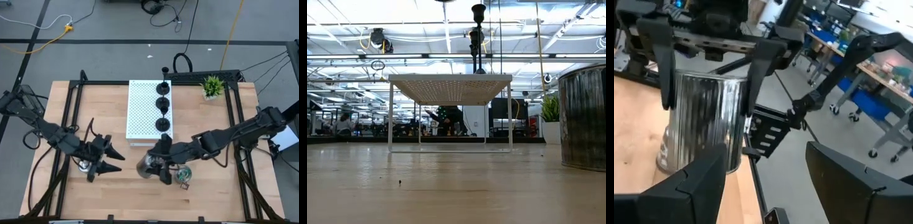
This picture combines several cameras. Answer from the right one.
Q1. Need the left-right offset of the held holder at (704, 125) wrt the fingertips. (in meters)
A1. 0.046 m left.

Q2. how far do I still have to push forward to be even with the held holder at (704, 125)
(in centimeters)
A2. Approximately 6.1 cm.

